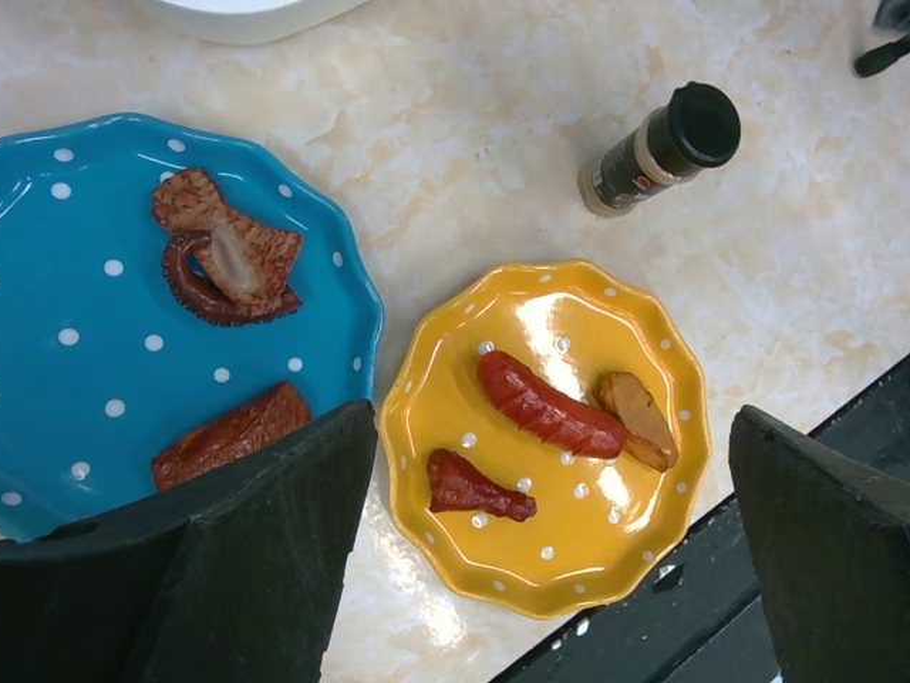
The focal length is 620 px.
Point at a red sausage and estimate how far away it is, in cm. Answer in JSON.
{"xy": [568, 423], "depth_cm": 32.7}
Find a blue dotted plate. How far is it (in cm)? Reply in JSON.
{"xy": [86, 370], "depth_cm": 27.3}
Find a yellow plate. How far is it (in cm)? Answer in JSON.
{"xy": [559, 562], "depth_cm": 35.1}
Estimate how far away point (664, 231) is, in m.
0.401
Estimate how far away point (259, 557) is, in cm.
9.2
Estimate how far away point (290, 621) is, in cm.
10.3
